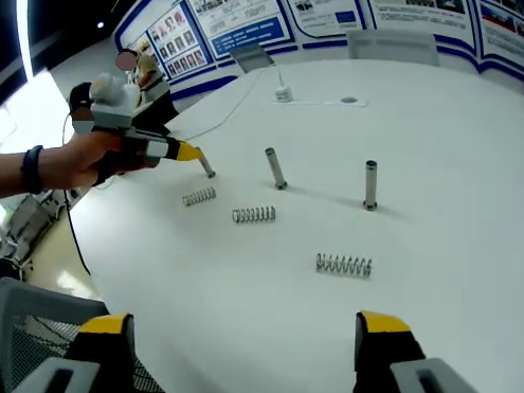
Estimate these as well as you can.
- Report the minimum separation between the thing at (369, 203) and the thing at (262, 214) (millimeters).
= 101
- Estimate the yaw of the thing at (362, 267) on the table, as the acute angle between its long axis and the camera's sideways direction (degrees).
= 19
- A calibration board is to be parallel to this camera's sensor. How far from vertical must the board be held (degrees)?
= 39
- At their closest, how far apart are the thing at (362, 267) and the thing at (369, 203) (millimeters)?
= 62
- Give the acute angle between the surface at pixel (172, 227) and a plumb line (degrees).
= 90
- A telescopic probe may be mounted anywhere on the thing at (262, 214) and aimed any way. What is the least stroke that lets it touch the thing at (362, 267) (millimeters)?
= 75
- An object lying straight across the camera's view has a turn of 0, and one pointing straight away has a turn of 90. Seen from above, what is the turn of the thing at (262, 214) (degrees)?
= 4
